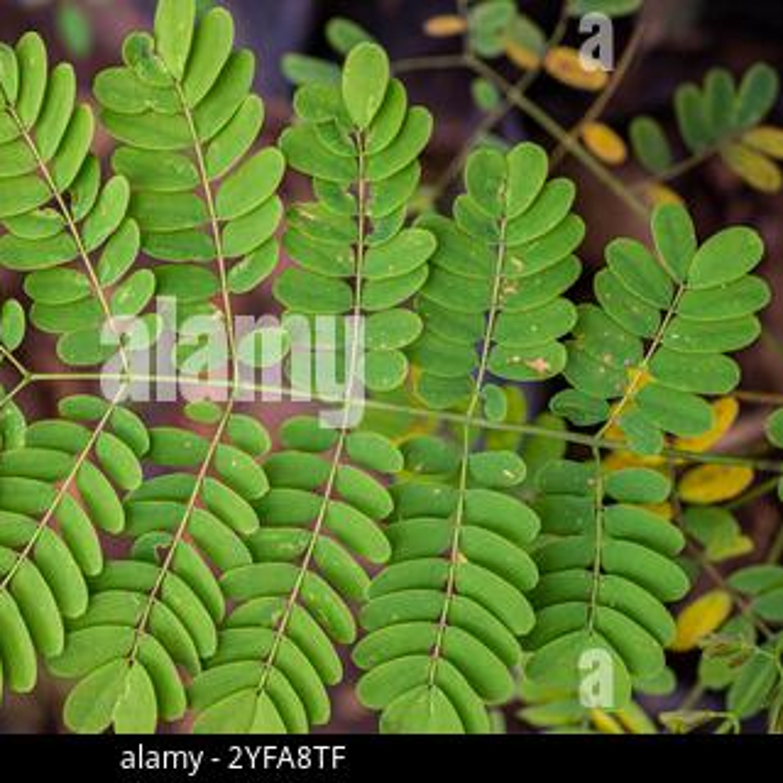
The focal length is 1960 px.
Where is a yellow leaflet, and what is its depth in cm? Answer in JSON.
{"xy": [715, 483], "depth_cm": 49.6}
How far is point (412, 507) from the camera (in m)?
0.416
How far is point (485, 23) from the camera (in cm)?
57.2
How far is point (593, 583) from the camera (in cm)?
41.2
